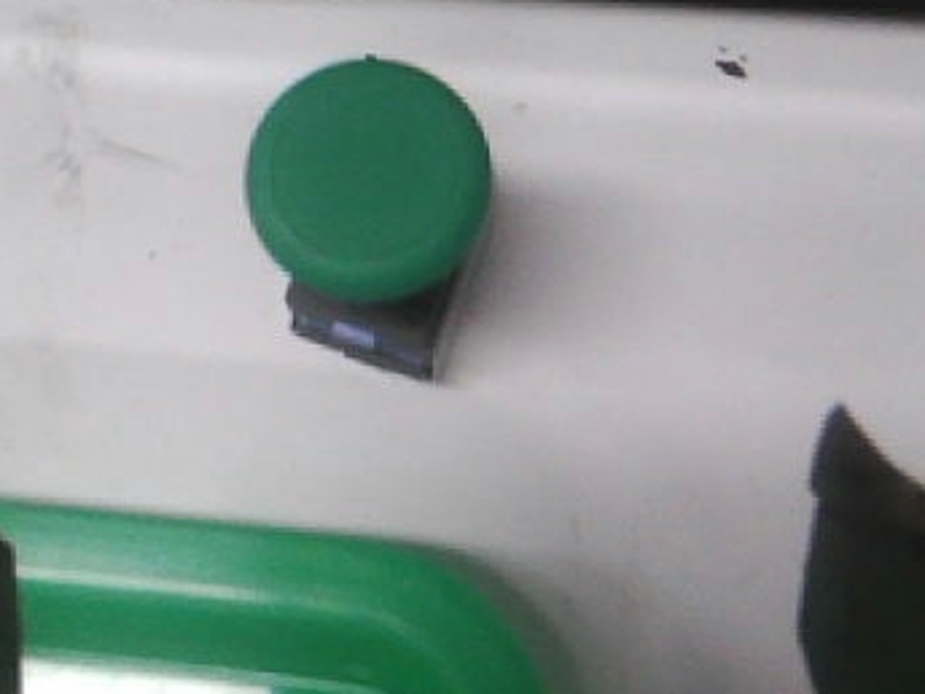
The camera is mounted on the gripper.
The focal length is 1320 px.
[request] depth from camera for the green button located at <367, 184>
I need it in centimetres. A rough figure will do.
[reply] 20 cm
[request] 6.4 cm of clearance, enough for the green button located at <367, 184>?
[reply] Yep
